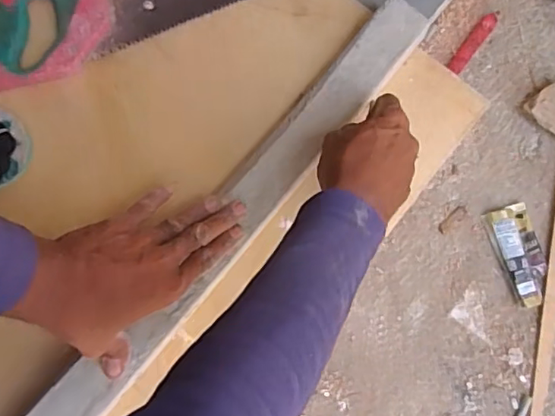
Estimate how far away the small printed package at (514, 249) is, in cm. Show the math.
Opposite edges: (501, 207), (540, 304)
Actual size ≈ 12.3 cm
Apparent size = √((540 - 501)² + (304 - 207)²) = 105 px
Focal length ≈ 550 px
Distance = focal length × actual size / apparent size = 550 × 12.3 / 105 = 64.4 cm
